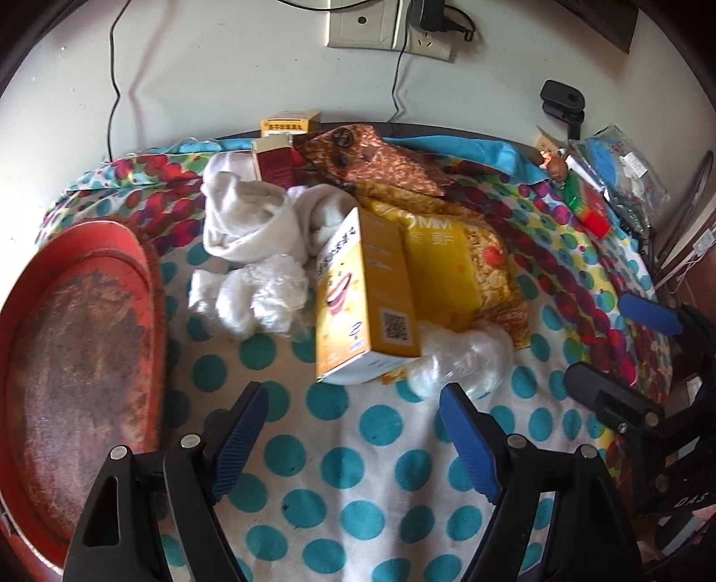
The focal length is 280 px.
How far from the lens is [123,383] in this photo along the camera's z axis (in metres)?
0.137

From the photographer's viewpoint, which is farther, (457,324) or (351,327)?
(457,324)

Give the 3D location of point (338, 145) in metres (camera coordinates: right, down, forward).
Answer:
(-0.012, -0.134, 0.197)

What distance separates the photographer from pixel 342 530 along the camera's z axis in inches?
4.48

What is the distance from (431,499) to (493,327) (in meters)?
0.109

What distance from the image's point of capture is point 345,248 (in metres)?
0.145

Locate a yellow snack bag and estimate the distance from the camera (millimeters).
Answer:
(452, 278), 153 millimeters

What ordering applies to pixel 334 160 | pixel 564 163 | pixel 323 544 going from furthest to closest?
pixel 564 163 > pixel 334 160 > pixel 323 544

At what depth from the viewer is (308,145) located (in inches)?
7.45

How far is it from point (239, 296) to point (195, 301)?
0.092 ft

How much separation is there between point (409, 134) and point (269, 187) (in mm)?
274

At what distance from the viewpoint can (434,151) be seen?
0.257 m

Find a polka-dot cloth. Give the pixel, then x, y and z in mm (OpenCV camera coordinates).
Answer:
(349, 469), at (-2, 88, 132)

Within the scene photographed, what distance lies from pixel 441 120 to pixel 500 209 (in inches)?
8.30

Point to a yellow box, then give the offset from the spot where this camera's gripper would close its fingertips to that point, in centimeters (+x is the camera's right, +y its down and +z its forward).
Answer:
[365,295], offset (0.6, -4.1, -1.1)

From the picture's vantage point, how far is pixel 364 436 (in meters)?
0.141

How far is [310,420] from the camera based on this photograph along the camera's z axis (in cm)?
14.3

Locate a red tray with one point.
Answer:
[75,340]

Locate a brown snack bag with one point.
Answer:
[371,156]

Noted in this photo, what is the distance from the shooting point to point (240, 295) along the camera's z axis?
14.0cm

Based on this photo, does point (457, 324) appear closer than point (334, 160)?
Yes

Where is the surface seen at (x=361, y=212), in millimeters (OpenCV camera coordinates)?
(5, -53, 145)
